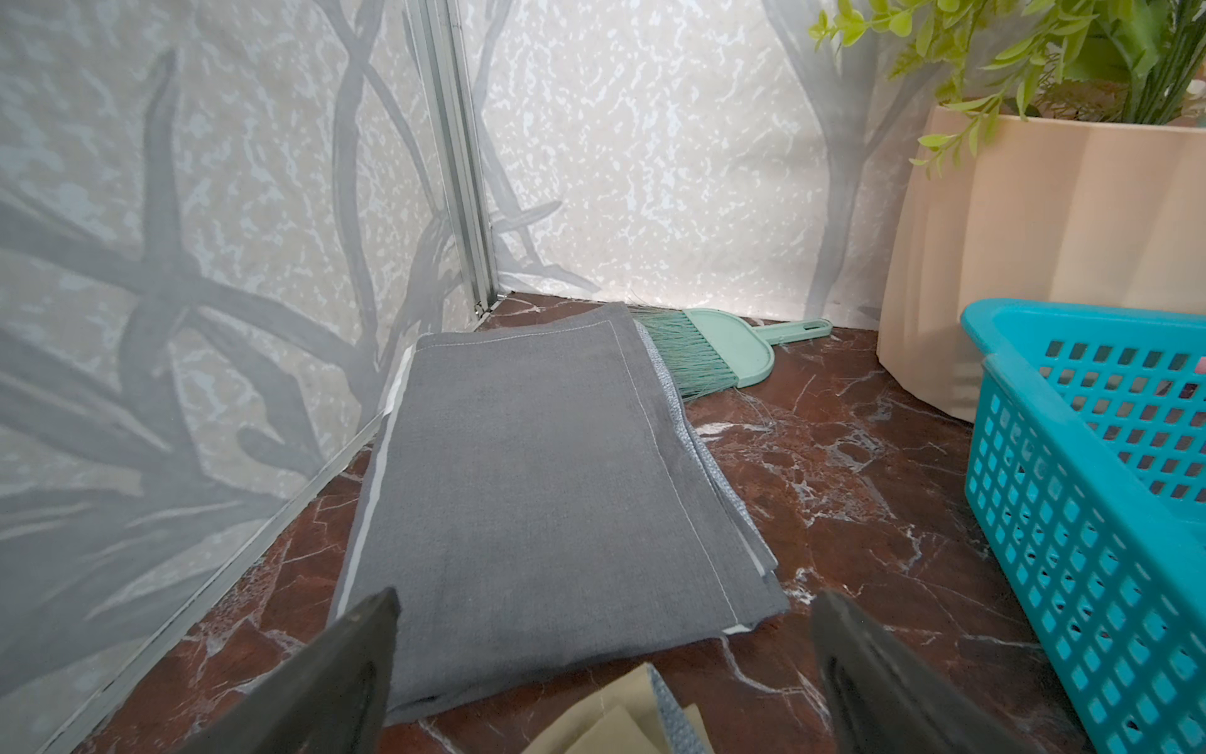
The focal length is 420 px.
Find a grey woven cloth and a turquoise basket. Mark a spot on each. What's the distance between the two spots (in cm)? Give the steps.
Grey woven cloth: pixel (554, 535), depth: about 22.5 cm
Turquoise basket: pixel (1086, 480), depth: about 14.1 cm
Gap across the image: about 19.3 cm
Depth gap = 22.5 - 14.1 = 8.4 cm
Total distance = sqrt(gap across the image^2 + depth gap^2) = sqrt(19.3^2 + 8.4^2) = 21.0 cm
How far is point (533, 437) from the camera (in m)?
0.278
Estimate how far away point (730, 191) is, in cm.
42.3
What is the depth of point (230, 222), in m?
0.261
